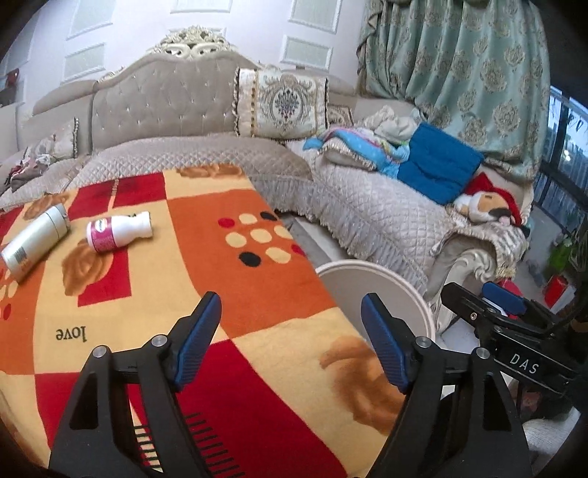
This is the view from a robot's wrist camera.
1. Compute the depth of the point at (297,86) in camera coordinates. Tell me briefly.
132.0 cm, roughly.
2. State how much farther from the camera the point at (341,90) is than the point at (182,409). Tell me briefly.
I'd say 156.0 cm.
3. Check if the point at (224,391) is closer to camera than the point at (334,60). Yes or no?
Yes
